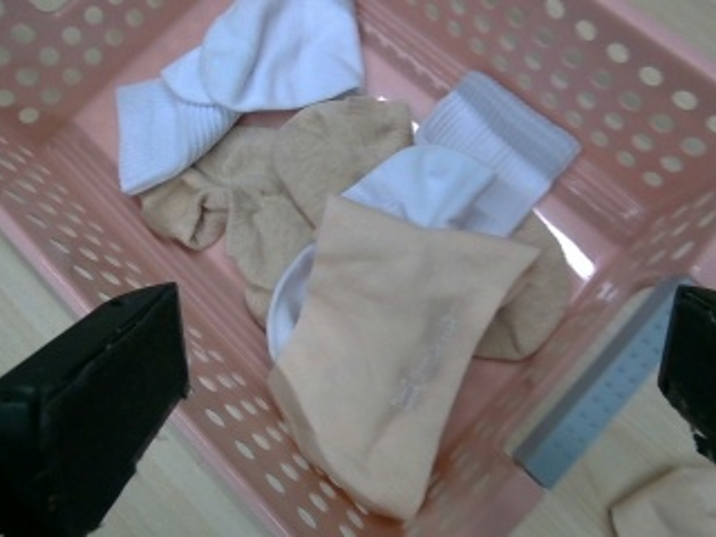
How far is it from the surface at (356,110) over to the ribbed cuff at (491,139)?
6.9 centimetres

Identify whichever of the ribbed cuff at (491,139) and the grey label at (605,392) lies farther from the camera.
the ribbed cuff

Estimate the distance that separates the white sock at (274,52) and the grey label at (605,392).
22.1 centimetres

please estimate depth for the white sock at (274,52)
25.4 centimetres

